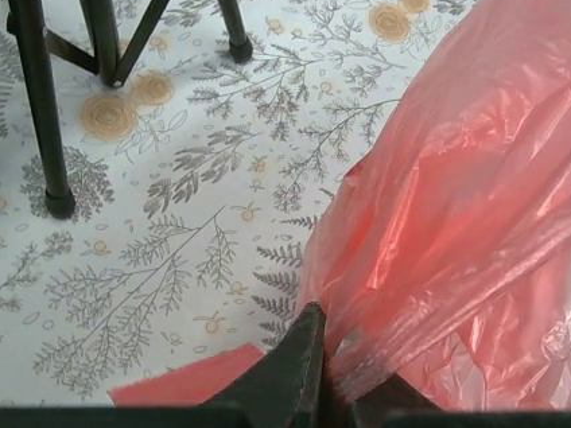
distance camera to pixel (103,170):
40.1 cm
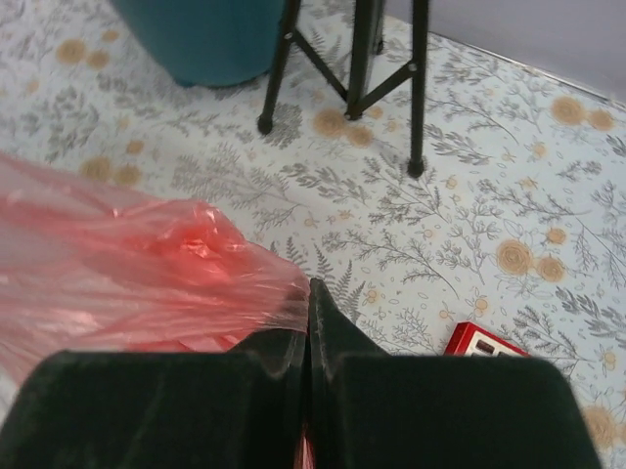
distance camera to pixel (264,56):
43.2 cm
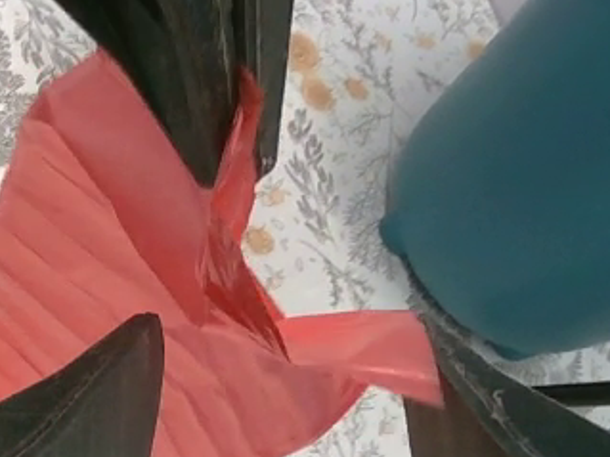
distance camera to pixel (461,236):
47.0 cm
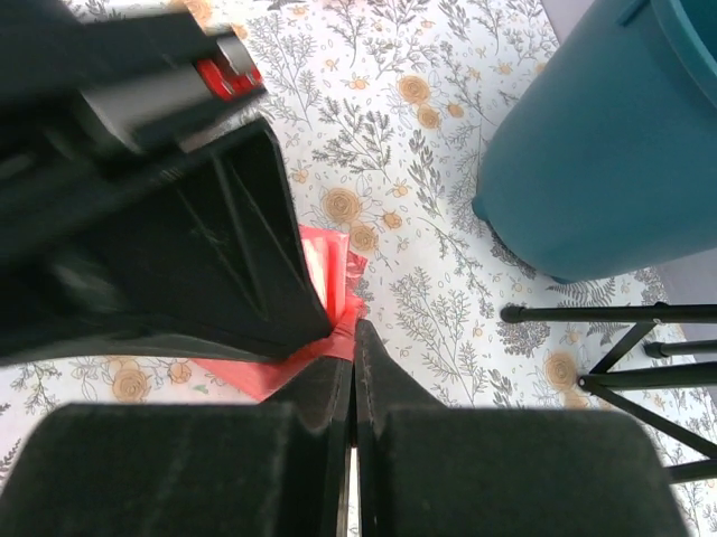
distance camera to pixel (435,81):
53.3 cm
